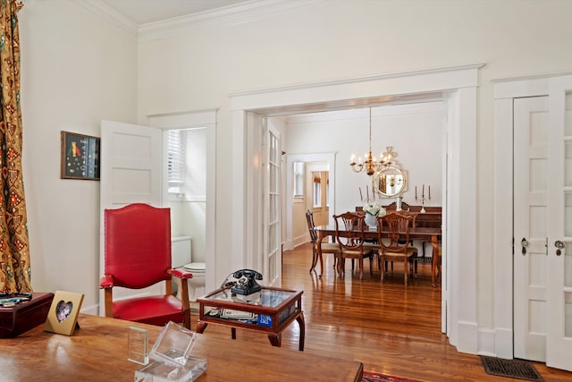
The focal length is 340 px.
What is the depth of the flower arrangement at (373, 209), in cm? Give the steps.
Edge pixels: (363, 206), (386, 212)
Real size: about 36.7 cm
Apparent size = sqrt((386 - 363)^2 + (212 - 206)^2) = 24 px
Depth = focal length * real size / apparent size = 340 * 36.7 / 24 = 519.9 cm
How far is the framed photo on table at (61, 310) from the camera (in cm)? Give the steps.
Edge pixels: (69, 291), (58, 334)
Real size: about 18.5 cm
Apparent size = sqrt((69 - 58)^2 + (334 - 291)^2) = 44 px
Depth = focal length * real size / apparent size = 340 * 18.5 / 44 = 143.0 cm
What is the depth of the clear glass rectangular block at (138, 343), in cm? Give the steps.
Edge pixels: (138, 327), (138, 364)
Real size: about 12.8 cm
Apparent size = 364 - 327 = 37 px
Depth = focal length * real size / apparent size = 340 * 12.8 / 37 = 117.6 cm
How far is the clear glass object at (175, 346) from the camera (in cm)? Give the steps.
Edge pixels: (183, 326), (165, 362)
Real size: about 13.4 cm
Apparent size = sqrt((183 - 165)^2 + (362 - 326)^2) = 40 px
Depth = focal length * real size / apparent size = 340 * 13.4 / 40 = 113.9 cm
